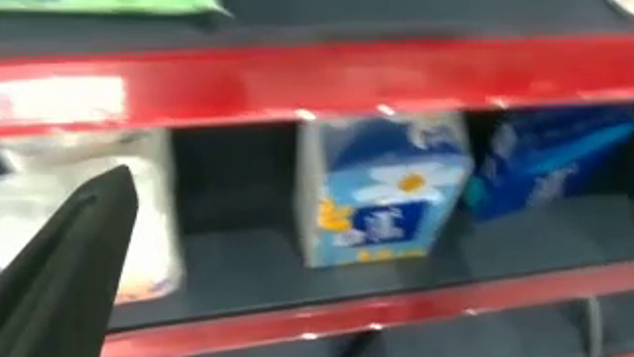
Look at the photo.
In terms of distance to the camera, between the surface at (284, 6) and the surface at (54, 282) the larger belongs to the surface at (284, 6).
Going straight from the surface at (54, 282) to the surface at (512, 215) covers 747 millimeters.
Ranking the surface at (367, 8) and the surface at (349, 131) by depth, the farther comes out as the surface at (349, 131).
